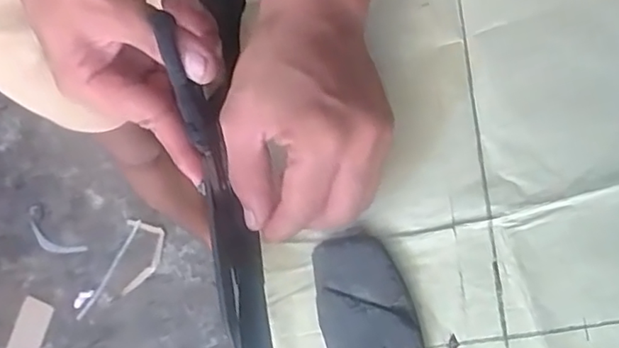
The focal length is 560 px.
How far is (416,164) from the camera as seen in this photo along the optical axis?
346 mm

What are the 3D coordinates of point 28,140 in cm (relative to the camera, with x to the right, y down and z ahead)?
(-64.0, -7.4, 149.3)

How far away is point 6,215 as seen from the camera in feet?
4.859

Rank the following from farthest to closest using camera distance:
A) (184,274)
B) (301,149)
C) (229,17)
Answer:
(184,274)
(229,17)
(301,149)

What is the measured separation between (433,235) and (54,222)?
1.271 metres

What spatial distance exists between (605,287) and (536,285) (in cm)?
4.1

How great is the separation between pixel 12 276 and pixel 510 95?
1.363m

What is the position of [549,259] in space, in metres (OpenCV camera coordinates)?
(0.143, 0.051, 0.309)

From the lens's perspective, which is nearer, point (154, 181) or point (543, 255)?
point (543, 255)

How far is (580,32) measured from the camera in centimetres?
33.9

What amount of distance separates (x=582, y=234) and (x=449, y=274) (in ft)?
0.275

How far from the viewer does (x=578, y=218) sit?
1.024 ft

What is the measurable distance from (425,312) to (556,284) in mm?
80

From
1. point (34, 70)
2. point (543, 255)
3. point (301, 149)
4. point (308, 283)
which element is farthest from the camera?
point (34, 70)

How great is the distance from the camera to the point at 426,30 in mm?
363

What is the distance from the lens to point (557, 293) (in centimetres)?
30.4

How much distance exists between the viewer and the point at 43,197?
1.446 m

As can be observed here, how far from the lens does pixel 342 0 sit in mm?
310

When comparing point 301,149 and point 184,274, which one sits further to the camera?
point 184,274

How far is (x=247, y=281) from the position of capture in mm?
341

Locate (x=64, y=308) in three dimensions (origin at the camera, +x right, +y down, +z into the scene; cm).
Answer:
(-52.2, 30.2, 136.1)

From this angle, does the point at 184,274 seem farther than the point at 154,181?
Yes

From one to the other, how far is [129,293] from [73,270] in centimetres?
14.4
